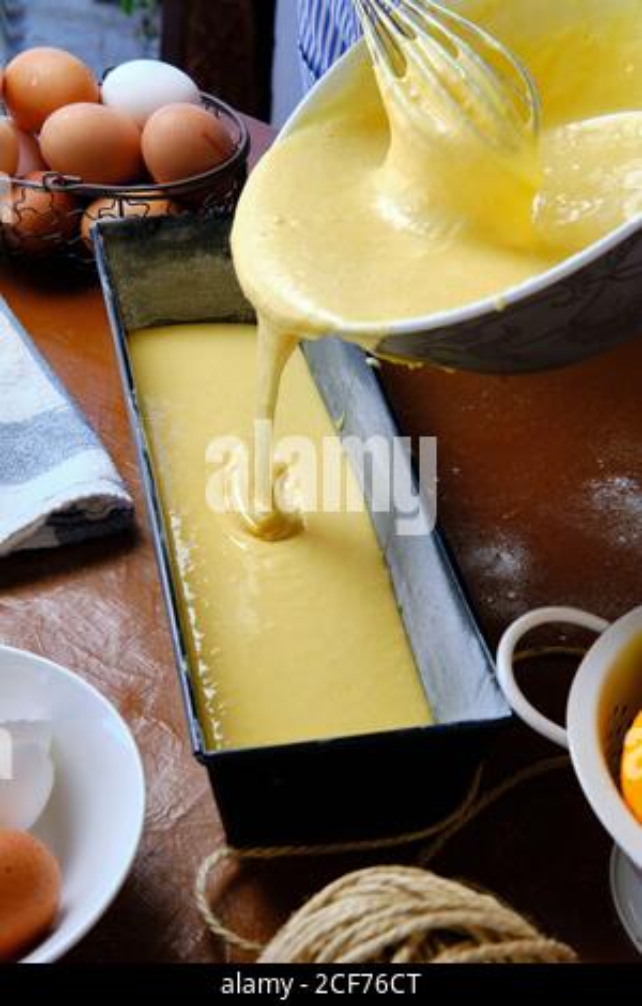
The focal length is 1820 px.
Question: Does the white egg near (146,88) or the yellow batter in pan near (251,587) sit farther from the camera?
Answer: Probably the white egg.

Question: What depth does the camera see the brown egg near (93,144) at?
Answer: I'd estimate 94.3 cm.

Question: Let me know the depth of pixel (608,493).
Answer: I'd say 85.0 cm.

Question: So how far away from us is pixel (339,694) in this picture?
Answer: About 75.4 cm.

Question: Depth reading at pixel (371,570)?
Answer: Its depth is about 81.4 cm.

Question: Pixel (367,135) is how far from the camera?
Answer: Depth: 79.9 cm.

